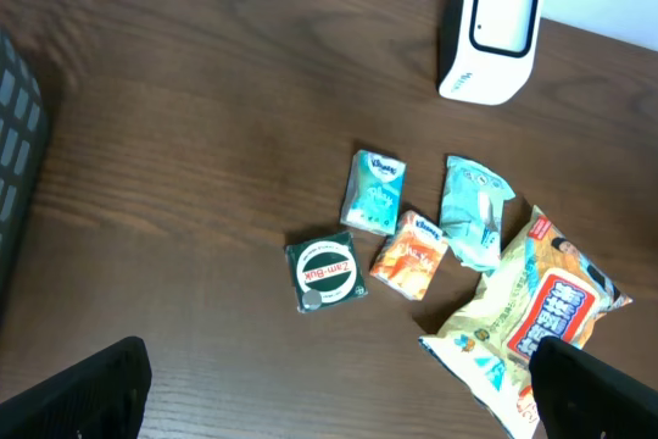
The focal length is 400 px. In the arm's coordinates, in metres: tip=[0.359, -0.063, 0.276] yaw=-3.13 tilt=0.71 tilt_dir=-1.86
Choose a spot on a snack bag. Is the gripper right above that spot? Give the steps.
Snack bag: pixel (544, 298)
Where the gripper would land: (260, 321)
Offset right in the picture ≈ 0.254 m
Offset up in the picture ≈ 0.022 m
Picture right, in the arm's axes = (cos(yaw), sin(yaw)) = (cos(-3.13), sin(-3.13)) = (-1.000, -0.012)
Picture up, in the arm's axes = (-sin(yaw), cos(yaw)) = (0.012, -1.000)
Move = offset right × picture right + offset up × picture up = 0.254 × (-1.000, -0.012) + 0.022 × (0.012, -1.000) = (-0.254, -0.025) m
Goal = tip + move = (0.359, -0.063) + (-0.254, -0.025) = (0.105, -0.088) m
Length of the move = √((-0.254)² + (-0.025)²) = 0.255 m
Lined up (within 0.02 m)? 0.255 ≥ 0.02, so no
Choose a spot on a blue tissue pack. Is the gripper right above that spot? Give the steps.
Blue tissue pack: pixel (373, 194)
Where the gripper would land: (260, 321)
Offset right in the picture ≈ 0.097 m
Offset up in the picture ≈ 0.118 m
Picture right, in the arm's axes = (cos(yaw), sin(yaw)) = (cos(-3.13), sin(-3.13)) = (-1.000, -0.012)
Picture up, in the arm's axes = (-sin(yaw), cos(yaw)) = (0.012, -1.000)
Move = offset right × picture right + offset up × picture up = 0.097 × (-1.000, -0.012) + 0.118 × (0.012, -1.000) = (-0.096, -0.119) m
Goal = tip + move = (0.359, -0.063) + (-0.096, -0.119) = (0.263, -0.182) m
Length of the move = √((-0.096)² + (-0.119)²) = 0.153 m
Lined up (within 0.02 m)? 0.153 ≥ 0.02, so no
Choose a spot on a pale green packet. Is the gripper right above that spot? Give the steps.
Pale green packet: pixel (478, 190)
Where the gripper would land: (260, 321)
Offset right in the picture ≈ 0.212 m
Offset up in the picture ≈ 0.131 m
Picture right, in the arm's axes = (cos(yaw), sin(yaw)) = (cos(-3.13), sin(-3.13)) = (-1.000, -0.012)
Picture up, in the arm's axes = (-sin(yaw), cos(yaw)) = (0.012, -1.000)
Move = offset right × picture right + offset up × picture up = 0.212 × (-1.000, -0.012) + 0.131 × (0.012, -1.000) = (-0.210, -0.134) m
Goal = tip + move = (0.359, -0.063) + (-0.210, -0.134) = (0.149, -0.197) m
Length of the move = √((-0.210)² + (-0.134)²) = 0.249 m
Lined up (within 0.02 m)? 0.249 ≥ 0.02, so no
